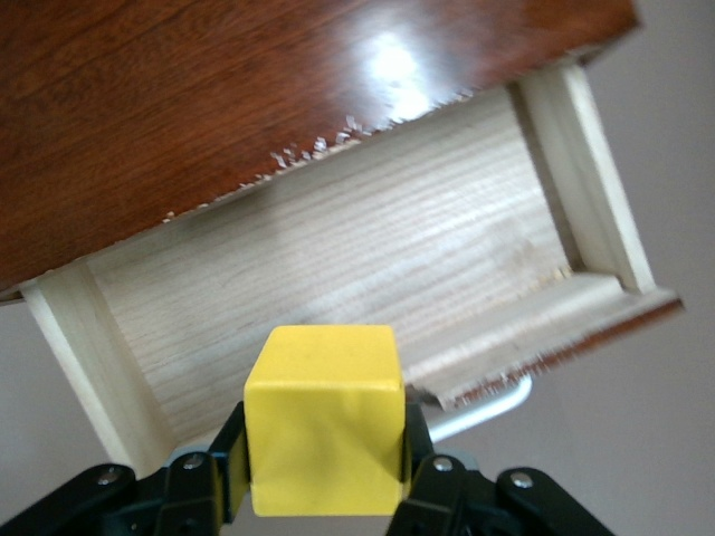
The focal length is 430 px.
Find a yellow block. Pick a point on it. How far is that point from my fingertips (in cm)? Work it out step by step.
Where the fingertips would meet: at (331, 427), depth: about 16.4 cm
Yellow block: at (324, 399), depth: about 13.1 cm
Ahead = object depth - fingertip depth = 13.1 - 16.4 = -3.3 cm
Right of the fingertips: about 0.0 cm
Down from the fingertips: about -2.0 cm
Distance = sqrt(ahead^2 + right^2 + down^2) = sqrt((-3.3)^2 + 0.0^2 + (-2.0)^2) = 3.9 cm
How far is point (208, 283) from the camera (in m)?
0.284
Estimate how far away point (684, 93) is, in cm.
30.7
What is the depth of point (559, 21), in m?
0.195
